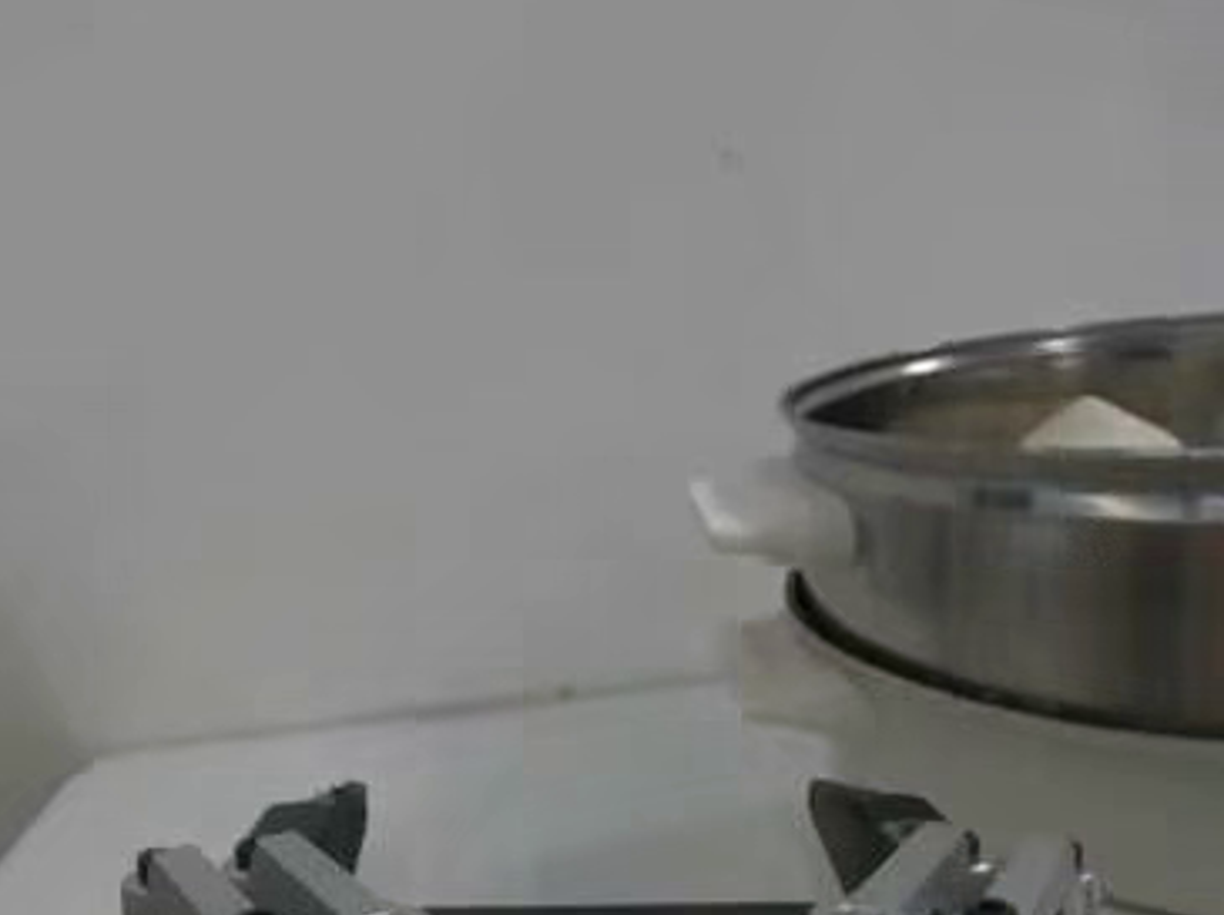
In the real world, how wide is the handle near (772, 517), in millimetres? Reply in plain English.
The real width of the handle near (772, 517) is roughly 50 millimetres.

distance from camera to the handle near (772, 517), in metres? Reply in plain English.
The handle near (772, 517) lies at roughly 0.352 metres from the camera.

